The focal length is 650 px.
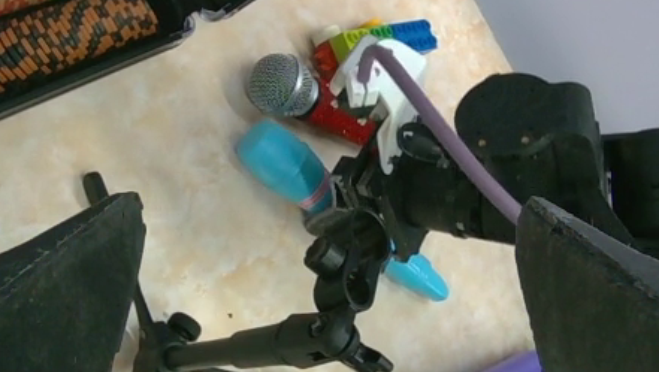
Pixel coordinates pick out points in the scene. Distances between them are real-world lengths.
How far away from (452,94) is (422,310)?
0.251 m

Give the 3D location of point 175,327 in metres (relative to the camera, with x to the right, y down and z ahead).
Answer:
(-0.095, 0.086, 0.403)

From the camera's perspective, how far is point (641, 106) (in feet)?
2.677

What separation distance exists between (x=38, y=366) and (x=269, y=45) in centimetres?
48.1

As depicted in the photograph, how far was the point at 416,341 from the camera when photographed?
57.9 centimetres

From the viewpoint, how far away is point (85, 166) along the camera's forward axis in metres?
0.422

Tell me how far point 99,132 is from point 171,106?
61mm

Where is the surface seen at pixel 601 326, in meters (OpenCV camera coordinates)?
(0.043, 0.022, 0.104)

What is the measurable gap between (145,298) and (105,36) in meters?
0.172

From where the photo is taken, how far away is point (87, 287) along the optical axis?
11.9cm

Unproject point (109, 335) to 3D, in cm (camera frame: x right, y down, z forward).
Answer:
(-4.4, 3.0, 13.1)

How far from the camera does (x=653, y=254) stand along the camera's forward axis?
13.80 inches

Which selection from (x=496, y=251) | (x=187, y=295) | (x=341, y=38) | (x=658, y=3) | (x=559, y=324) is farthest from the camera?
(x=658, y=3)

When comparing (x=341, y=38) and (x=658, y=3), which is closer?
(x=341, y=38)

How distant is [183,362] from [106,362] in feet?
0.811

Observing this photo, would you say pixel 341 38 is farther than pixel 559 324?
Yes

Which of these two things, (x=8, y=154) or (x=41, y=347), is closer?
(x=41, y=347)

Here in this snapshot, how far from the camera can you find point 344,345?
0.278m

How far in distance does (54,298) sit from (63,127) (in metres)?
0.344

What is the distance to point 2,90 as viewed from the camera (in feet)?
1.215

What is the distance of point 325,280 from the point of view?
29.5cm

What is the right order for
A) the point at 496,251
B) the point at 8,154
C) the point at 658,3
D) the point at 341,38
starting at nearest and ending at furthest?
the point at 8,154 → the point at 341,38 → the point at 496,251 → the point at 658,3

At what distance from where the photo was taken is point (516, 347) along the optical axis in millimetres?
670
